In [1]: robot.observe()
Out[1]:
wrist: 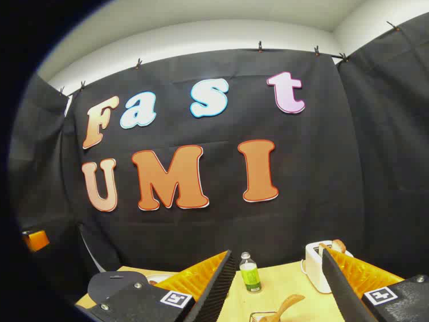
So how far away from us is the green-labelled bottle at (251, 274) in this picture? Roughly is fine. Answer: Somewhere near 51 cm.
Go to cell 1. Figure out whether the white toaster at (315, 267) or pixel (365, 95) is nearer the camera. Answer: The nearer one is the white toaster at (315, 267).
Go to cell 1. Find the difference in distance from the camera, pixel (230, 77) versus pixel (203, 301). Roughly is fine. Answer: 82 cm.
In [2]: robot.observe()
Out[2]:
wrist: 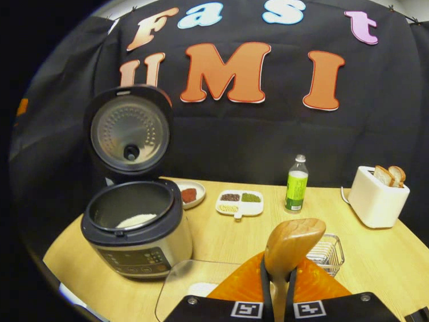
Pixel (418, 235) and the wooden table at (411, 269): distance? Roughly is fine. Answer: ~54 cm
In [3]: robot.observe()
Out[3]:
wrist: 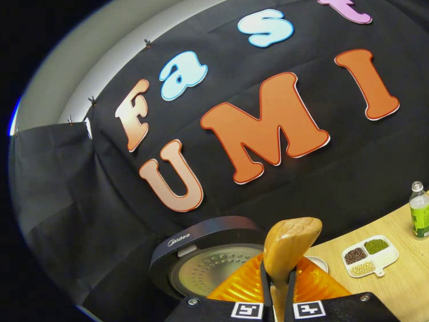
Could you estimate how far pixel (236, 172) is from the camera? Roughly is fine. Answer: Looks like 64 cm.
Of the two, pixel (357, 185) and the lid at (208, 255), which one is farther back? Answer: Pixel (357, 185).
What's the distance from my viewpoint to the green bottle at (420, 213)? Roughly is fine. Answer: The camera is 21 cm from the green bottle at (420, 213).
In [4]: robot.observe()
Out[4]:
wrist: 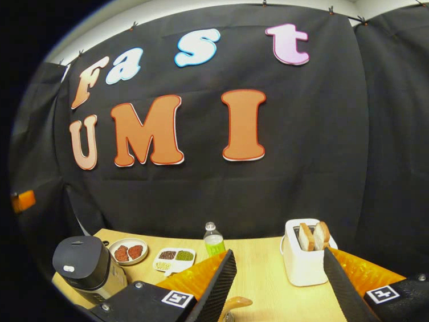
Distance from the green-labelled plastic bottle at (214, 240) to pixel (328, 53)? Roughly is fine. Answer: It comes to 97 cm.
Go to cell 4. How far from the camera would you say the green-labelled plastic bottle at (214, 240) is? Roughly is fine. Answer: Roughly 51 cm.
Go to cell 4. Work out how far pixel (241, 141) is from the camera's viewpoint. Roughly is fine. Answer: The depth is 70 cm.
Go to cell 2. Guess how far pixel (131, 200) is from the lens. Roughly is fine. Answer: I'd estimate 46 cm.
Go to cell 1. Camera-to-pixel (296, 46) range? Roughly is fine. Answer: The depth is 96 cm.
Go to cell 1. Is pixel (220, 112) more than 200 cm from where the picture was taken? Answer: no
